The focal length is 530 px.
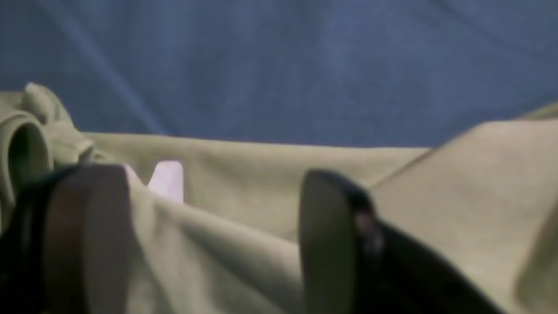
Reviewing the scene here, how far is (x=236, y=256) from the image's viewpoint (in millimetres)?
179

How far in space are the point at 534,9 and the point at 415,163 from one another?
0.087 meters

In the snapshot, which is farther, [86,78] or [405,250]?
[86,78]

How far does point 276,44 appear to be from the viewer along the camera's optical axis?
0.236 meters

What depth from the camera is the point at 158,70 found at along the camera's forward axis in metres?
0.235

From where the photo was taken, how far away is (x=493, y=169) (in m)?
0.198

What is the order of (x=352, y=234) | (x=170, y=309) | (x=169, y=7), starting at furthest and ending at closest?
(x=169, y=7) > (x=170, y=309) > (x=352, y=234)

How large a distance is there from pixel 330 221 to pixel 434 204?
0.110 metres

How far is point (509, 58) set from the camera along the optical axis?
22.9 cm

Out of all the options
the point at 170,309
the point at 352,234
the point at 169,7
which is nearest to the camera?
the point at 352,234

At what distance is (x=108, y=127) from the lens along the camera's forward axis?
22.5cm

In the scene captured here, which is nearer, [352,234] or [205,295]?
[352,234]

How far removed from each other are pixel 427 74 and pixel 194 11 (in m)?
0.104

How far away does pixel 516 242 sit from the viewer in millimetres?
191

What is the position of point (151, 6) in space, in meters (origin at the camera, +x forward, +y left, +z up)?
(0.248, 0.059, 0.068)

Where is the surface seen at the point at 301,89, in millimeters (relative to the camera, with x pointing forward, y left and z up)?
(228, -8, 27)

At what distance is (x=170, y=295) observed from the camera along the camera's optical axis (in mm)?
178

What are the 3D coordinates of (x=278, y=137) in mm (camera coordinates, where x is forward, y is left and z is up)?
(220, 1, 7)

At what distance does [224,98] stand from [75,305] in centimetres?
15.9

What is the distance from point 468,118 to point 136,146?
5.17 inches

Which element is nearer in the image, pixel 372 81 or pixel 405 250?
pixel 405 250

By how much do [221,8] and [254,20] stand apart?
1.6 centimetres

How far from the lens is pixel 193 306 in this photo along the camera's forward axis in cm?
17.8
